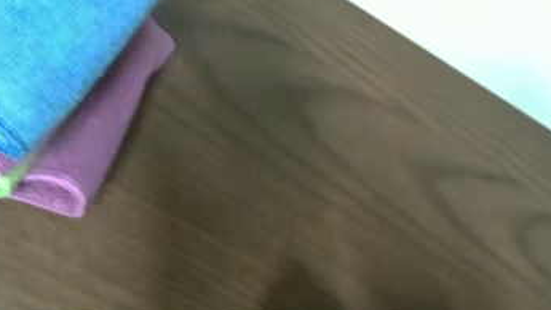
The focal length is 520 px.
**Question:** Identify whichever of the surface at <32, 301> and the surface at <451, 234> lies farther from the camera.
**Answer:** The surface at <451, 234>

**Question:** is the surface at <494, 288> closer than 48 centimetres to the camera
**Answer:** Yep

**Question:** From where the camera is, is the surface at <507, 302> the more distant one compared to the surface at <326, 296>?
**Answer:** Yep

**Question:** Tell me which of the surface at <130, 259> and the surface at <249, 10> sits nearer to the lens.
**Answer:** The surface at <130, 259>

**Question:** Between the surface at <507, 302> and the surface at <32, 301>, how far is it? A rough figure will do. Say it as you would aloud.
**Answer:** Thirty-one centimetres

